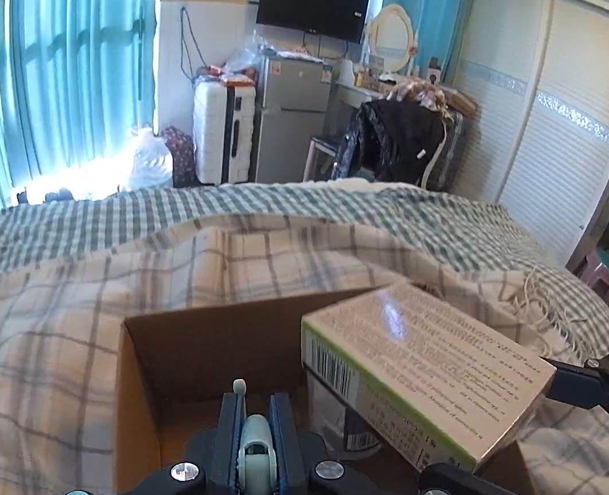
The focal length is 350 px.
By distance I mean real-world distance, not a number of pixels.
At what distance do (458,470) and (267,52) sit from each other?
2086 millimetres

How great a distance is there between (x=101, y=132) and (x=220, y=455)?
2344 mm

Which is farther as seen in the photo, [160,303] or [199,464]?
[160,303]

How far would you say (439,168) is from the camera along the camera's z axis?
2.572 meters

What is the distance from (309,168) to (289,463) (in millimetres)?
1762

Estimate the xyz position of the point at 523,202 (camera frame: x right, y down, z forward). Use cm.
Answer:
(160.8, -39.9, 220.8)

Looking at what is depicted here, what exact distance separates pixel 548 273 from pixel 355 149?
3.400ft

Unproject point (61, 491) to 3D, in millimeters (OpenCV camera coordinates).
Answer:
(-156, 153, 146)

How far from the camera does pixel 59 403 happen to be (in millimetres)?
198

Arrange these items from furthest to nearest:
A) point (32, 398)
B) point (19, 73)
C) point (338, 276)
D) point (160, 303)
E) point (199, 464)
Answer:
point (19, 73) > point (338, 276) > point (160, 303) > point (32, 398) > point (199, 464)

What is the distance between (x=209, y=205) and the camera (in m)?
0.492

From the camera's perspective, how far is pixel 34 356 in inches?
8.36

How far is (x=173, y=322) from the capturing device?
19.8 cm

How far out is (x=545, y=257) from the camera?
0.595 meters

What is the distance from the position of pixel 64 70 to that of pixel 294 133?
1451 millimetres

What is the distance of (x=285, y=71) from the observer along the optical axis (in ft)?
5.813

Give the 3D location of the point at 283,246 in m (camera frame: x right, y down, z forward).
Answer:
(-0.024, -0.001, 0.409)

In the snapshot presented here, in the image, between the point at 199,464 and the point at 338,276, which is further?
the point at 338,276

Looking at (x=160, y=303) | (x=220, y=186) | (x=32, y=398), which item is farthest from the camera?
(x=220, y=186)

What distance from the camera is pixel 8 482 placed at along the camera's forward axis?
0.125 m

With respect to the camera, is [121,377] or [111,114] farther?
[111,114]

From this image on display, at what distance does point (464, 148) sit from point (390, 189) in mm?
2333

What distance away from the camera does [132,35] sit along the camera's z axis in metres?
1.669
